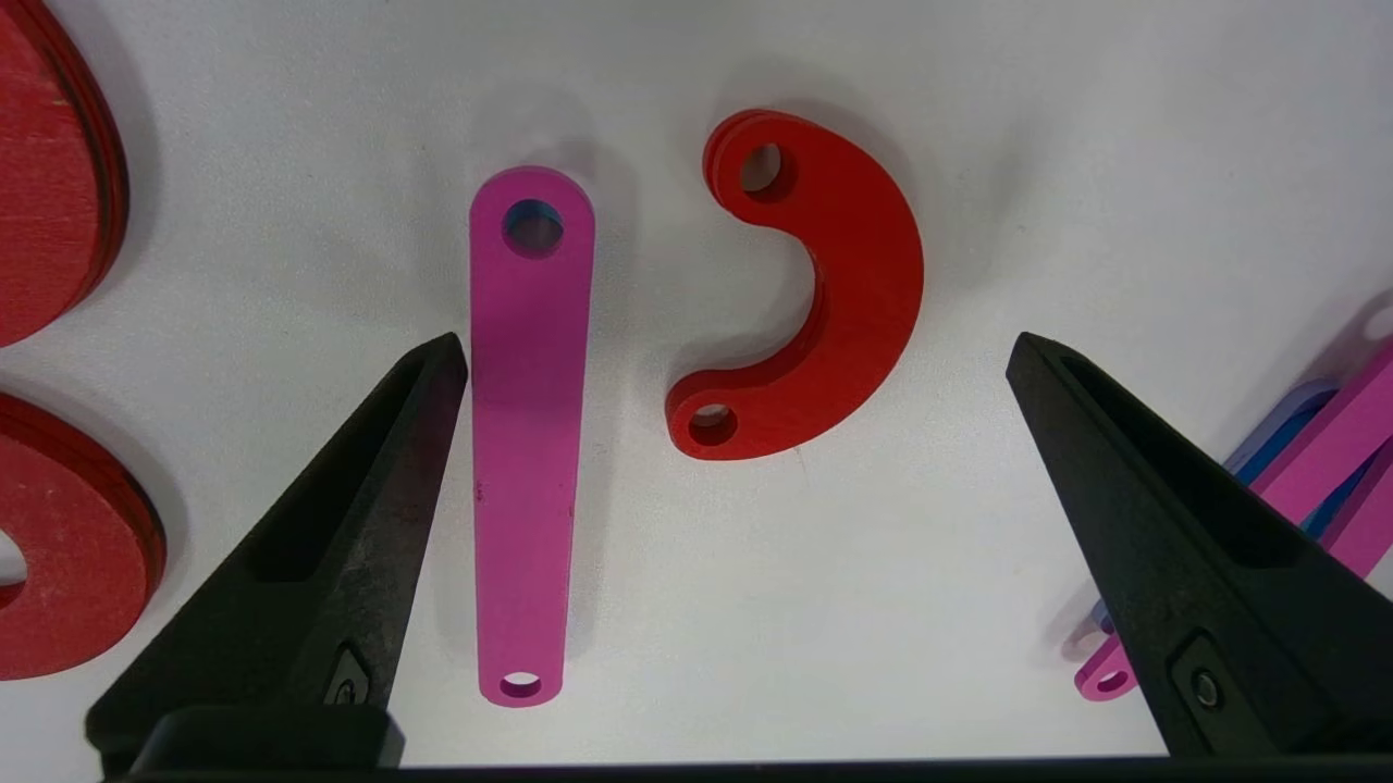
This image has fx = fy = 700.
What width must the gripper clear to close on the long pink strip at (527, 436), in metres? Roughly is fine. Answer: Something like 0.02m.
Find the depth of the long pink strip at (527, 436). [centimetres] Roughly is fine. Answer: Depth: 13cm.
